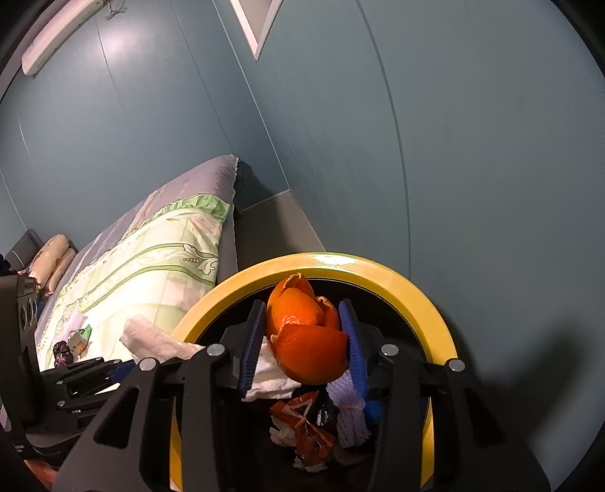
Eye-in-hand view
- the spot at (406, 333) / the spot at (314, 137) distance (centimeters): 39.0
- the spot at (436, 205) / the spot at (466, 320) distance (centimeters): 11.0
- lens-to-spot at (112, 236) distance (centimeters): 107.3
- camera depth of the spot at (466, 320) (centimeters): 16.6
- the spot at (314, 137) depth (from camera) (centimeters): 42.8
